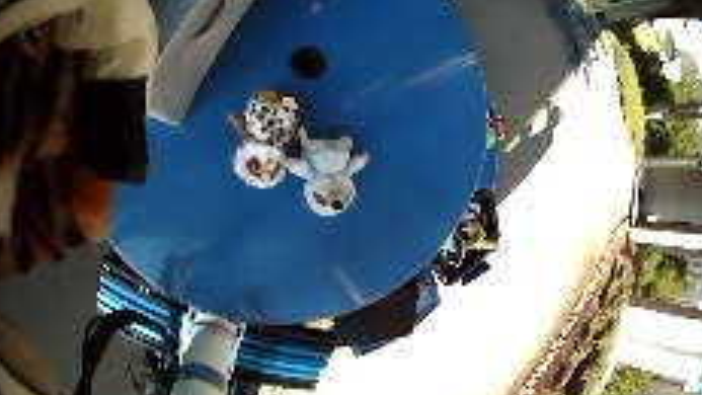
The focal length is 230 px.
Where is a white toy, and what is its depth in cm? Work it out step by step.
Position in the image: (329, 162)
Endpoints: (310, 208), (337, 137)
Size in pixels = √((337 − 310)² + (208 − 137)²) = 76 px
Real size ≈ 13.1 cm
Distance from the camera = focal length × real size ÷ size in pixels = 230 × 13.1 ÷ 76 = 39.6 cm
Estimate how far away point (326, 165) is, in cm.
38.5
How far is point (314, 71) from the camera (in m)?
0.428
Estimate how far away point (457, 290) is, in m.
1.776
